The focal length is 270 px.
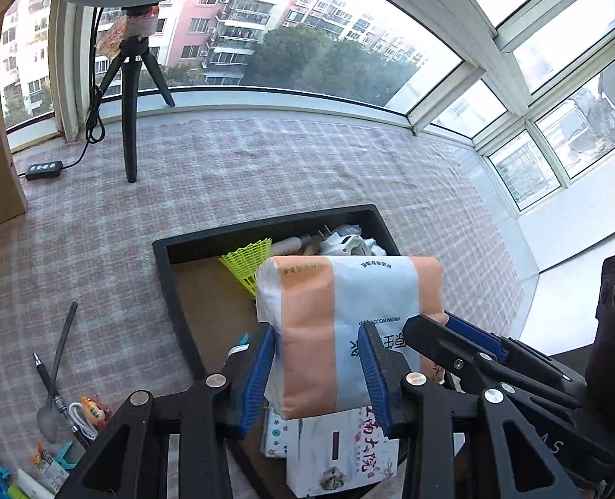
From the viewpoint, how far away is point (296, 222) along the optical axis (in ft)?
1.085

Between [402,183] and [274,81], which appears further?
[402,183]

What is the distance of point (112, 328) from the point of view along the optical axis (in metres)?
0.219

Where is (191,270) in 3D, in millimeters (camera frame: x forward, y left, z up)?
(285, 134, -23)

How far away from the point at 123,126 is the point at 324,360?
12.98 inches

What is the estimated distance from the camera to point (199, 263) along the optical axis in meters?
0.294

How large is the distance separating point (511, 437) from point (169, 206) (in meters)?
0.370

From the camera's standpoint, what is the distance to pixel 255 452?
226 mm

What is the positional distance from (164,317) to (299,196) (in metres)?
0.265

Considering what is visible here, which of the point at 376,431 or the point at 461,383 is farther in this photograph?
the point at 376,431

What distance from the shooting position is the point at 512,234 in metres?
0.923

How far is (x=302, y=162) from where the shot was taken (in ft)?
1.477

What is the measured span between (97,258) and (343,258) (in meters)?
0.281

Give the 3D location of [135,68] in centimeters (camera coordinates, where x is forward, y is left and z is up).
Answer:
(19.7, 19.2, 20.2)

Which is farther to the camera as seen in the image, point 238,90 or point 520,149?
point 520,149

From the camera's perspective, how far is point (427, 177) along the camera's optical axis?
666 millimetres

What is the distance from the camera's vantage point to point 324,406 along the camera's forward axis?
0.106 m

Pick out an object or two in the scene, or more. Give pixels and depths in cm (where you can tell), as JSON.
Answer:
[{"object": "spoon", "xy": [62, 342]}, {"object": "black tray", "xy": [167, 278], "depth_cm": 22.9}, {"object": "yellow-green shuttlecock", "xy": [247, 265], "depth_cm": 28.3}]
